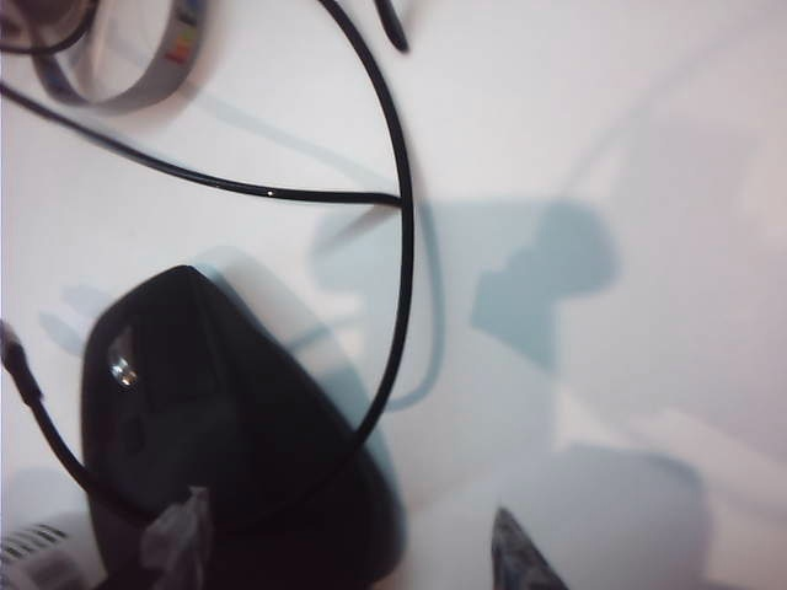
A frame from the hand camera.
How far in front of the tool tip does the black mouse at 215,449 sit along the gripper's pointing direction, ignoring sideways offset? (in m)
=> About 0.043 meters, forward only.
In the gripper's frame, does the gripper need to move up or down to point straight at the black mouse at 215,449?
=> Go down.
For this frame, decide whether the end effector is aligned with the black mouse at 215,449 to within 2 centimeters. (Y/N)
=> N
